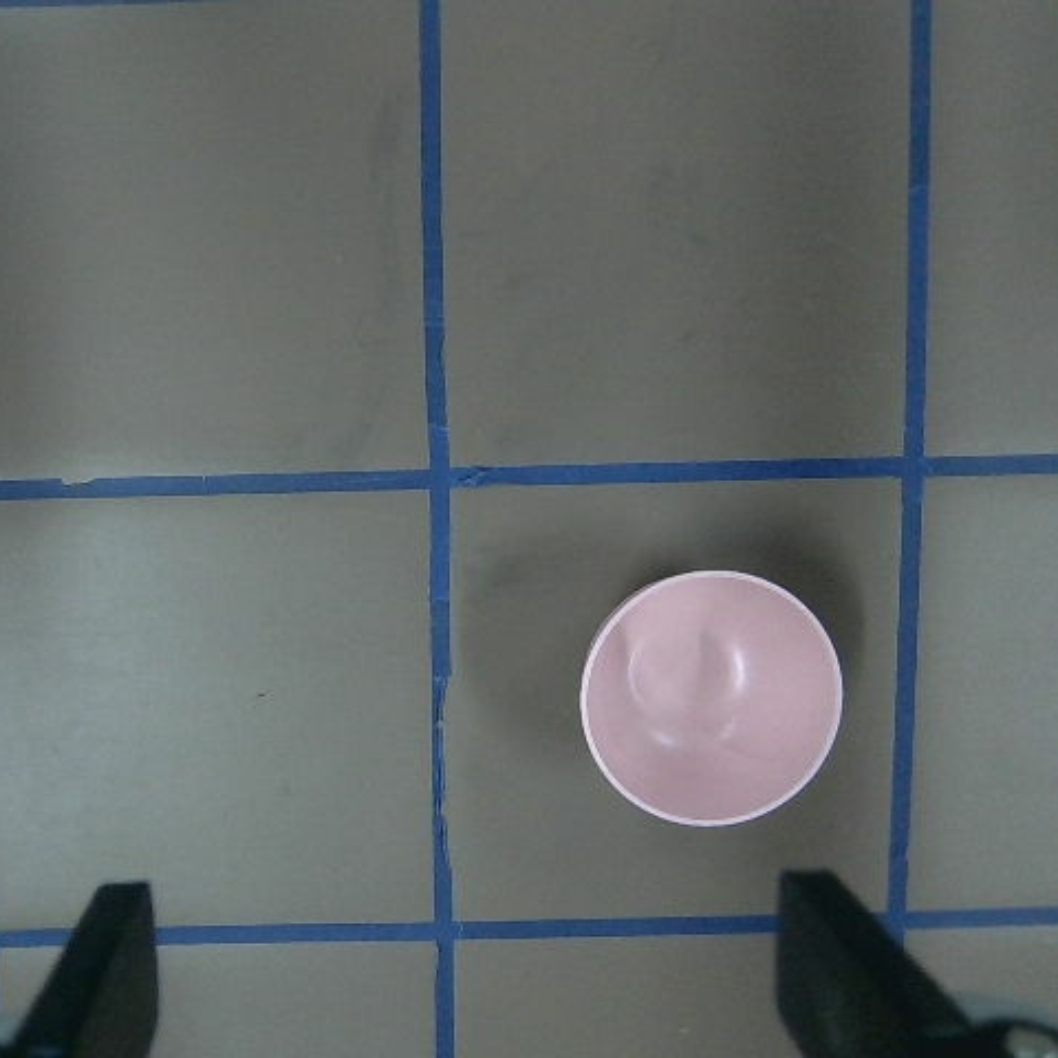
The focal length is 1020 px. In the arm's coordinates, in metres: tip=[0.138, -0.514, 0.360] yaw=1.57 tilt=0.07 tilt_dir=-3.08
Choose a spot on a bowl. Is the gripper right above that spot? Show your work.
Bowl: pixel (710, 688)
Spot straight below the gripper: (417, 617)
Offset right in the image ≈ 0.150 m
Offset up in the image ≈ -0.041 m
Image right, in the arm's axes = (cos(yaw), sin(yaw)) = (cos(1.57), sin(1.57)) = (0.001, 1.000)
Image up, in the arm's axes = (-sin(yaw), cos(yaw)) = (-1.000, 0.001)
Move = offset right × image right + offset up × image up = 0.150 × (0.001, 1.000) + (-0.041) × (-1.000, 0.001) = (0.041, 0.150) m
Goal = tip + move = (0.138, -0.514) + (0.041, 0.150) = (0.179, -0.364) m
Length of the move = √(0.041² + 0.150²) = 0.156 m
Lined up (within 0.02 m)? 0.156 ≥ 0.02, so no
